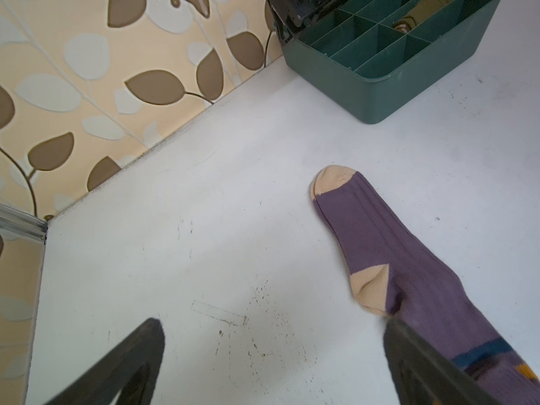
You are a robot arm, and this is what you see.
- Determine the lateral and vertical displacement of the end effector required to align it with the dark green divided plastic tray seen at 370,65 in the gripper's frame.
- The lateral and vertical move bringing the gripper in line with the dark green divided plastic tray is 152mm right and 108mm up.
- State the lateral offset of the sock seen at 404,284 with respect to the gripper tips.
- The left-right offset of the sock seen at 404,284 with respect to the end effector is 137mm right.
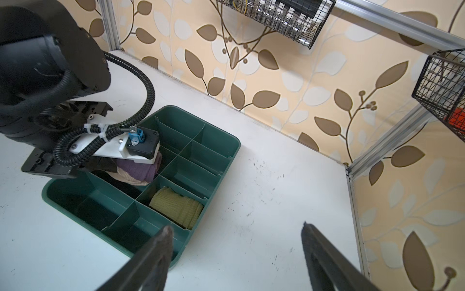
- State the lateral offset of the dark green divided tray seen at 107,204 with respect to the gripper tips.
- The left-right offset of the dark green divided tray with respect to the end effector is 259mm left.
